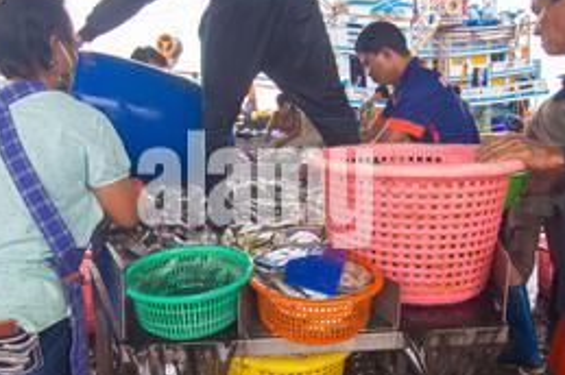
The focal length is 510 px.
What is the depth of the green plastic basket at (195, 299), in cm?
134.8
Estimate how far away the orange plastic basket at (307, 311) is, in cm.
127.9
